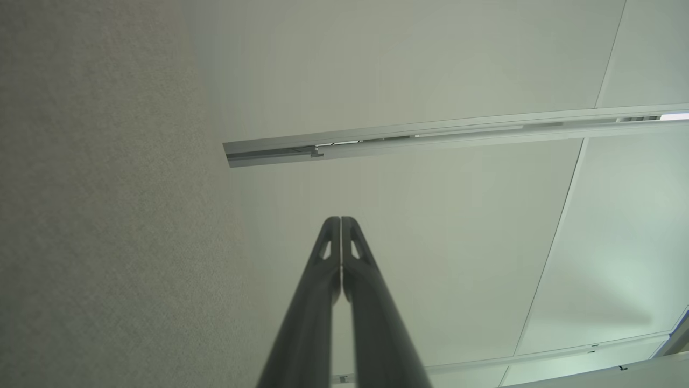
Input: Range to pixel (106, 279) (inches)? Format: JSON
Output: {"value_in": 6}
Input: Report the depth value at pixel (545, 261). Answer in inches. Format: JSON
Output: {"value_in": 34}
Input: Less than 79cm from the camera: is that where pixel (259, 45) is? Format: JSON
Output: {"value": true}
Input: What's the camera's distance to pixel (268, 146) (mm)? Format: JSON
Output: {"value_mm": 683}
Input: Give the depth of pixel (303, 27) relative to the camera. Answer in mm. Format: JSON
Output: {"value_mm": 570}
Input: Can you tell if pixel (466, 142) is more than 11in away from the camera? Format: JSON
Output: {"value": true}
